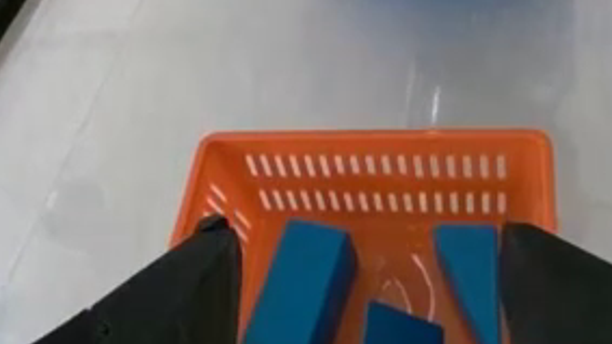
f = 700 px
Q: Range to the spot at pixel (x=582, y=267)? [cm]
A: 9 cm
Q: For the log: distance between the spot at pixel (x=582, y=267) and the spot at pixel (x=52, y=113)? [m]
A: 0.40 m
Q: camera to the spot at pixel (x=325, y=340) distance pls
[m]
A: 0.30 m
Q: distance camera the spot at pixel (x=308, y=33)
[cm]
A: 43 cm
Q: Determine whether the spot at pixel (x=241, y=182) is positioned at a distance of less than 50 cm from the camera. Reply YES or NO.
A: YES
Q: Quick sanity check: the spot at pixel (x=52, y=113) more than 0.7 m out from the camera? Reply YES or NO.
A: NO
